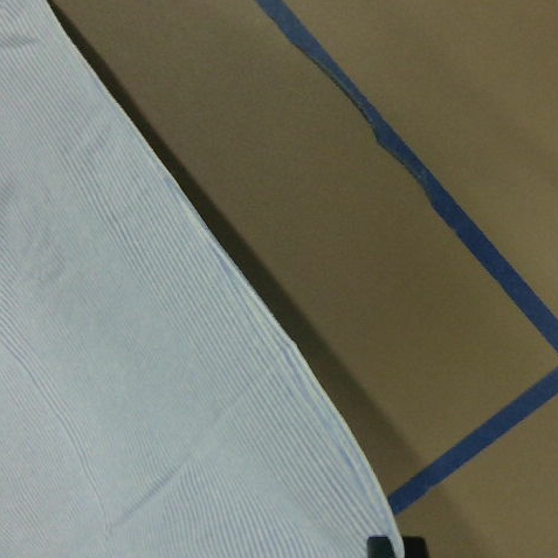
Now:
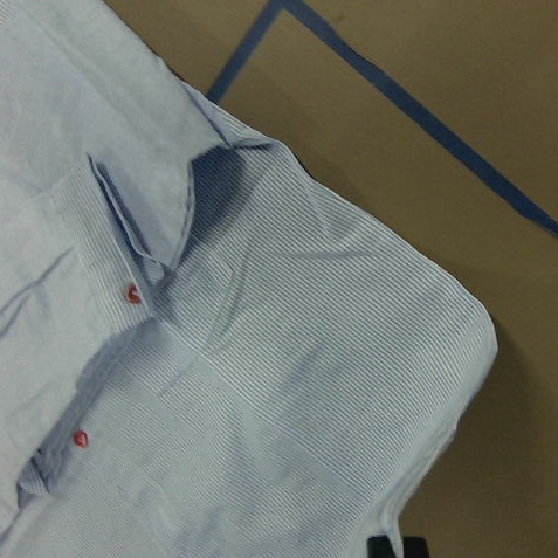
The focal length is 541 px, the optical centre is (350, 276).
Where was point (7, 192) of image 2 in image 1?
out of view
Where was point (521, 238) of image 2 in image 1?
[289, 71]
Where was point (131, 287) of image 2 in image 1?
out of view
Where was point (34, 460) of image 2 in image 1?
out of view
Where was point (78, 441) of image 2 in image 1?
out of view
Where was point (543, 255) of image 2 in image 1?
[311, 94]
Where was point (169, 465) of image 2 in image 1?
out of view
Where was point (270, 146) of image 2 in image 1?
out of view
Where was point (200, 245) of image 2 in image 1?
out of view
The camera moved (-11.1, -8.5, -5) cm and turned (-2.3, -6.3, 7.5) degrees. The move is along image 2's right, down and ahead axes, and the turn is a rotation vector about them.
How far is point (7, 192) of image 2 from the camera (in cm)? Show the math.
Match in image 1: out of view, so can't triangulate
Estimated depth ≈ 37.7 cm
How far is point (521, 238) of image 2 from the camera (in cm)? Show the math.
Match in image 1: (289, 71)
Lens distortion: small
Corrected for the turn = (289, 71) rotated by (2.3, 6.3, -7.5) degrees = (320, 54)
Disparity in x = 320 - 521 = -201 px
Pixels from centre = 320 - 350 = -30 px
Depth = (focal length × move right - pixels from centre × move ahead) / disparity = (541 × (-11.1) - (-30) × (-5)) / (-201) = (-6005.1 - 150) / (-201) = -6155.1 / (-201) = 30.6 cm
